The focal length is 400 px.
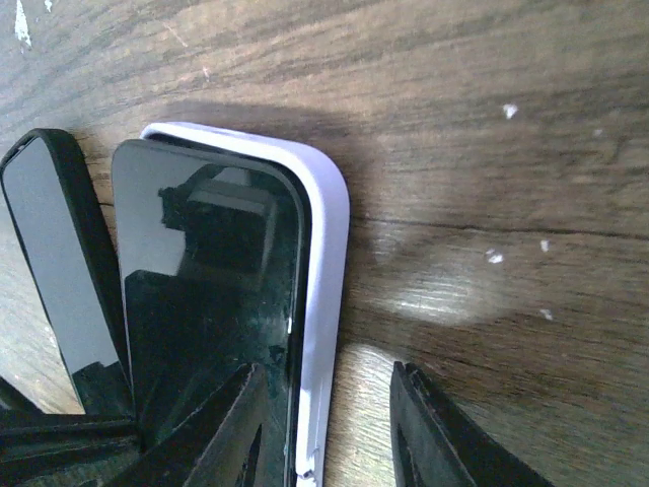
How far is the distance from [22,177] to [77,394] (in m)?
0.118

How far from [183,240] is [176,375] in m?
0.050

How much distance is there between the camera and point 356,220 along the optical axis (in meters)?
0.094

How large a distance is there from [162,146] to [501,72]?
8.3 cm

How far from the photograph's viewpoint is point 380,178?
8.7 centimetres

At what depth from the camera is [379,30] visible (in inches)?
3.11

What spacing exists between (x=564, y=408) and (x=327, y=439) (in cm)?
6.9

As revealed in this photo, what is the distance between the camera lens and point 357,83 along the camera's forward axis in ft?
0.278

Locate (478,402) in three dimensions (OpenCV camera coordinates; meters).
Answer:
(0.035, 0.035, 0.087)

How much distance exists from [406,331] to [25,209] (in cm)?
19.4

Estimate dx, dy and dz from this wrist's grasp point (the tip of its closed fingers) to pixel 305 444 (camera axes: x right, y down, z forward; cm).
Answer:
(-0.6, 2.0, 1.1)

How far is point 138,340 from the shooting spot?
13.9 cm

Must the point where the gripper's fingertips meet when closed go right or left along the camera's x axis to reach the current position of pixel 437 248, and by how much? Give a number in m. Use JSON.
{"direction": "right", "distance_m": 0.023}

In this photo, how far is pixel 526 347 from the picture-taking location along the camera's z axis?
78mm

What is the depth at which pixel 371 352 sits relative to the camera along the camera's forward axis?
3.99 inches

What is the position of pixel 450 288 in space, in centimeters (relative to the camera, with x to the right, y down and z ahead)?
(2.7, 1.0, 8.4)

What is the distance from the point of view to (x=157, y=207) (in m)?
0.113

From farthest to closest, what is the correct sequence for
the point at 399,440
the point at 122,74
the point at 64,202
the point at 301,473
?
the point at 64,202 > the point at 122,74 > the point at 301,473 > the point at 399,440

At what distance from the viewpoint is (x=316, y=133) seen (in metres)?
0.094

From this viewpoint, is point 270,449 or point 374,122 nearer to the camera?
point 374,122

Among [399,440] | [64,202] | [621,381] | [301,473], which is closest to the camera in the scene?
[621,381]

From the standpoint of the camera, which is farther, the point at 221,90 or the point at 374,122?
the point at 221,90

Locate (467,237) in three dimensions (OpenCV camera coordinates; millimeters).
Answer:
(29, -1, 79)

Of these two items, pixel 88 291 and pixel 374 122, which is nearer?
pixel 374 122

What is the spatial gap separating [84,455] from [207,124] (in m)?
0.121

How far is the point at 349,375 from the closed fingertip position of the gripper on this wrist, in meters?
0.015

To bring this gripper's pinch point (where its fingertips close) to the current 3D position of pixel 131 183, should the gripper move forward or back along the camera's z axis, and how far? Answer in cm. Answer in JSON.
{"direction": "forward", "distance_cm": 2.2}
